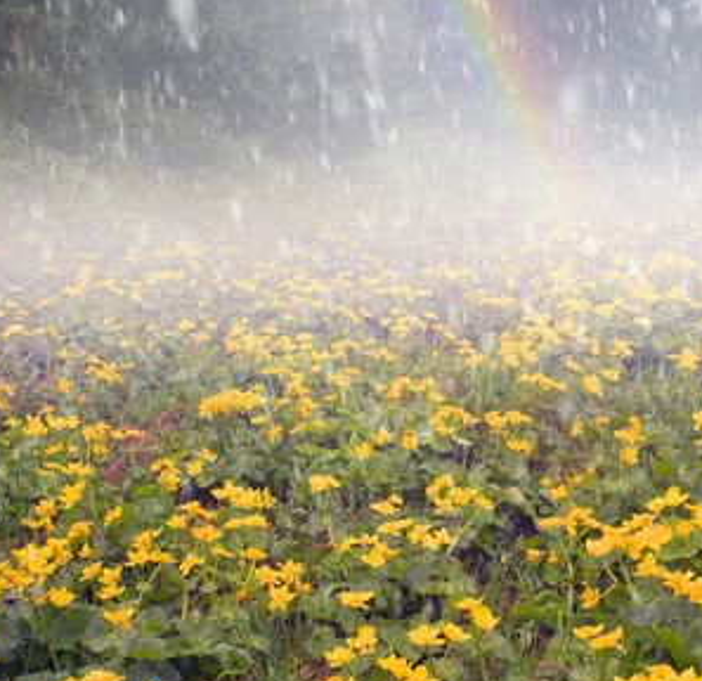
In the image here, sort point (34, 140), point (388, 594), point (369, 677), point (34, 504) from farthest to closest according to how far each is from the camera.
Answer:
point (34, 140), point (34, 504), point (388, 594), point (369, 677)

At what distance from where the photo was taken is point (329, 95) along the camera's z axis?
20.5 metres

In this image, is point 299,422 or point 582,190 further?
point 582,190

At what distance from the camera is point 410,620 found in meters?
3.29

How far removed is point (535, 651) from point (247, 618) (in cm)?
97

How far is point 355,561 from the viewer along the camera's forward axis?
11.8 ft

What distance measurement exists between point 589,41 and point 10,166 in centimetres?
1682

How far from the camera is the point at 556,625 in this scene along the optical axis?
125 inches

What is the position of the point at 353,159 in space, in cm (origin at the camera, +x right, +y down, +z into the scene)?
(6, -415, 2051)

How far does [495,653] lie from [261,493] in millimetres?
1116

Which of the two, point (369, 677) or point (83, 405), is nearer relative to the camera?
point (369, 677)

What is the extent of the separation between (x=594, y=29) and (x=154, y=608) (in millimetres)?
24556

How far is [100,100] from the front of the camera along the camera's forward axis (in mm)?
16897

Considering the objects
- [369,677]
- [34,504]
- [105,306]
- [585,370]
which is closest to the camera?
[369,677]

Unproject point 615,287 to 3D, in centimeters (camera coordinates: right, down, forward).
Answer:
(233, -47, 779)

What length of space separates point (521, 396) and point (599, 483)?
46.3 inches

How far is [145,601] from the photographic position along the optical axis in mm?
3529

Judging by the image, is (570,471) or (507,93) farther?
(507,93)

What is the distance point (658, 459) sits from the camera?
422 centimetres

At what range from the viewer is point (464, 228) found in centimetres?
1406

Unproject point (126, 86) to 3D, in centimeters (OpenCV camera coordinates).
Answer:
(-481, -551, 1965)

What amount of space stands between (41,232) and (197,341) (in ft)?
22.5

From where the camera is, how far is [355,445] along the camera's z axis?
176 inches
